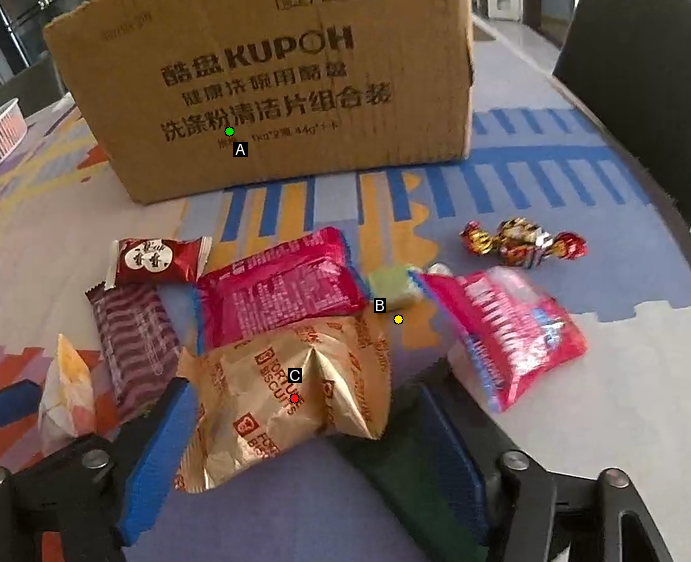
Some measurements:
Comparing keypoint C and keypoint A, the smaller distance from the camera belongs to keypoint C.
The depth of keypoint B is 6.6 in.
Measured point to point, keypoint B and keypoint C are 2.7 in apart.
